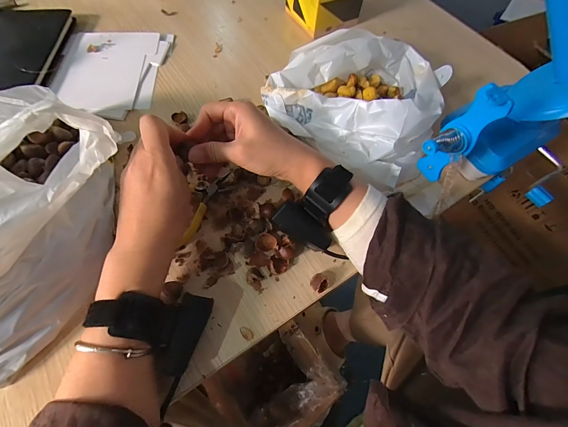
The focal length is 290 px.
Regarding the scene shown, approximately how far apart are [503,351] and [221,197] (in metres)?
0.321

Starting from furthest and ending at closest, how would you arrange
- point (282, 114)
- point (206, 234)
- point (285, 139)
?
1. point (282, 114)
2. point (206, 234)
3. point (285, 139)

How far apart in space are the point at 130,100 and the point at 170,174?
0.830 feet

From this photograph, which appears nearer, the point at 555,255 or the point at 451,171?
the point at 451,171

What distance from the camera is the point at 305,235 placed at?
322 mm

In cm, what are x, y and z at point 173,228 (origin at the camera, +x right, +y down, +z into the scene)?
(-10.5, 1.4, 27.8)

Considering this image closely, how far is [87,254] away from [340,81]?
0.413 meters

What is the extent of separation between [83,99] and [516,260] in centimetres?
128.0

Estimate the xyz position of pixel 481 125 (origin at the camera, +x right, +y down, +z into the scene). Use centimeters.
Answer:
(17.9, -7.9, 26.5)

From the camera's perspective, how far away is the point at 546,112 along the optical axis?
342 mm

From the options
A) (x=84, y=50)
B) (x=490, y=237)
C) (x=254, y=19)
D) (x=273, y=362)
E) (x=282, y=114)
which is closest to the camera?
(x=282, y=114)

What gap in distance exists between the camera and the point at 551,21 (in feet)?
1.011

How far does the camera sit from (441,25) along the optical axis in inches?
22.53

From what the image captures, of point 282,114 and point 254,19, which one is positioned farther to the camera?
point 254,19

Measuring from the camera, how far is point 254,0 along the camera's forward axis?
1.926 feet

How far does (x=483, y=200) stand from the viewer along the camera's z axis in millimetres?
1005

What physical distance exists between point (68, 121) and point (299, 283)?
27.0 centimetres

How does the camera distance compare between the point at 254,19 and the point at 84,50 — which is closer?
the point at 84,50

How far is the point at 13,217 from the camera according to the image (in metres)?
0.232

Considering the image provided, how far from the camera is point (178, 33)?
0.528 m

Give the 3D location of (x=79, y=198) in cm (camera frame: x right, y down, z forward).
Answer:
(-22.6, -1.7, 32.3)

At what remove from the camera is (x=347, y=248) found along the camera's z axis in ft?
1.069

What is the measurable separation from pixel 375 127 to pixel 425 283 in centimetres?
18.3
